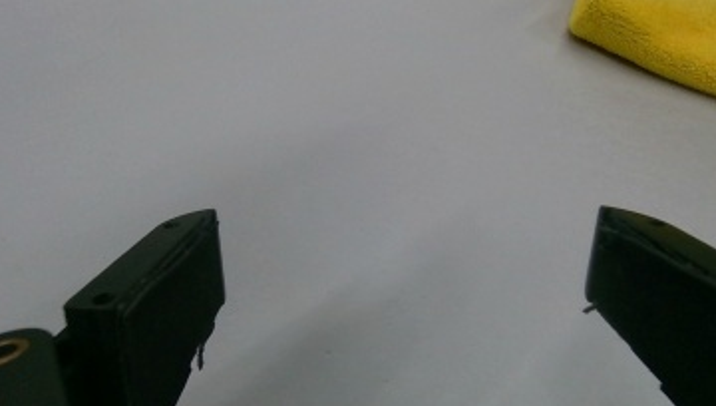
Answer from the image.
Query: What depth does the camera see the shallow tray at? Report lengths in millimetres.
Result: shallow tray not found
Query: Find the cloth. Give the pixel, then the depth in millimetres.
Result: (691, 24), 227 mm
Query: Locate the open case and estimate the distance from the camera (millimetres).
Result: not in frame
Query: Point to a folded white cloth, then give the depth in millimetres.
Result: not in this picture
